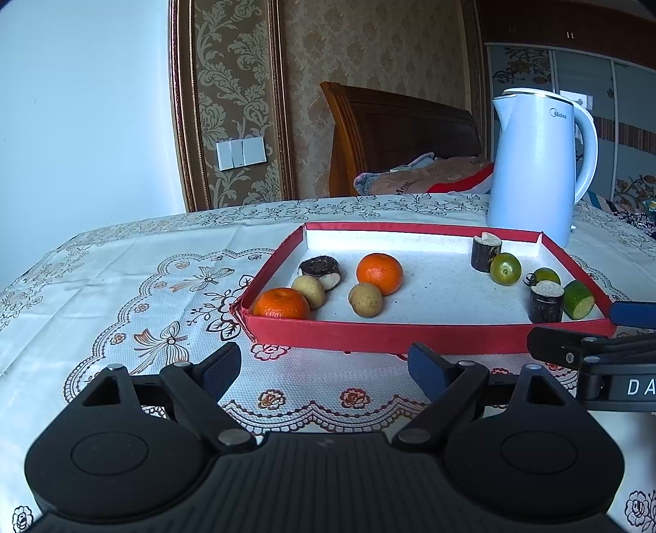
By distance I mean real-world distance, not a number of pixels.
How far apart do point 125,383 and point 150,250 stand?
42.8 centimetres

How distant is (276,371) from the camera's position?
0.681 feet

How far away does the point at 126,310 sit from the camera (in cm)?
28.2

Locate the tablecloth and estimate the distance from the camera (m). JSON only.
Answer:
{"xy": [123, 287], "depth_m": 0.329}

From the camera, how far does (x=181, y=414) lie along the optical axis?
0.072m

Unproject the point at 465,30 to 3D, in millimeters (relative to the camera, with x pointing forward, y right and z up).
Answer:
(1931, 1290, 2216)

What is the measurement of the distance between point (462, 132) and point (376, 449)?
249.2 centimetres

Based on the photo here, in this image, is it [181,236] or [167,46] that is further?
[167,46]

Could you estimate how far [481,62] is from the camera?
2295 millimetres

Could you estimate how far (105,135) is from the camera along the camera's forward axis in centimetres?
64.2

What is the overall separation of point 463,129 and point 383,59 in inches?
40.84

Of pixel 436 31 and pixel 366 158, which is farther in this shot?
pixel 436 31

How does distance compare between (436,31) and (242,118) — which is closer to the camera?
(242,118)

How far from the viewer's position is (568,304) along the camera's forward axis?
21.7cm

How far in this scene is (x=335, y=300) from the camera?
0.283 m

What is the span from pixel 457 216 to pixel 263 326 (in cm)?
41.1

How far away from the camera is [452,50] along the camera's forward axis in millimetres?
1868

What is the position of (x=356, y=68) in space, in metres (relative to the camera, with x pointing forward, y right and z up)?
(1.222, 0.151, 0.972)
